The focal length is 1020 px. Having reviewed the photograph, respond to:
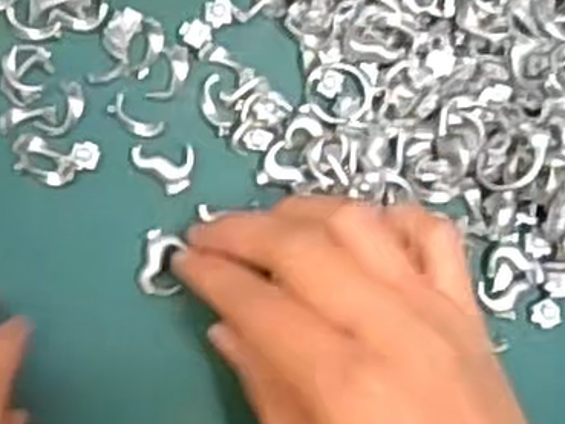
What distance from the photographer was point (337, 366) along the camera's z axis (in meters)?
0.265

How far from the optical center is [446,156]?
35.0cm

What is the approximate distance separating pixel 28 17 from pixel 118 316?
101 millimetres

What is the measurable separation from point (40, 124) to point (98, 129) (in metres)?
0.019

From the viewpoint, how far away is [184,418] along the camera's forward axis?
32.5 centimetres

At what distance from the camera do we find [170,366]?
0.326 meters

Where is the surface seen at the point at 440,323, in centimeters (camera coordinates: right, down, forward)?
(4.0, 3.0, 27.9)

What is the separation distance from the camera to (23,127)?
1.062 ft

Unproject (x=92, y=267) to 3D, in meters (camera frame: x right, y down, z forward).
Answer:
(-0.061, 0.018, 0.324)

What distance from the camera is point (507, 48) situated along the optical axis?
0.351 meters

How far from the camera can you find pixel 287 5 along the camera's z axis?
35.0 centimetres

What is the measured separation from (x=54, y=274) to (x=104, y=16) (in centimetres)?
8.6

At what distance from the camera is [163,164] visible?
33.3 cm

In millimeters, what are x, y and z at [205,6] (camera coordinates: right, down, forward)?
(-27, -67, 346)

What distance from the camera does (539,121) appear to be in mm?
351
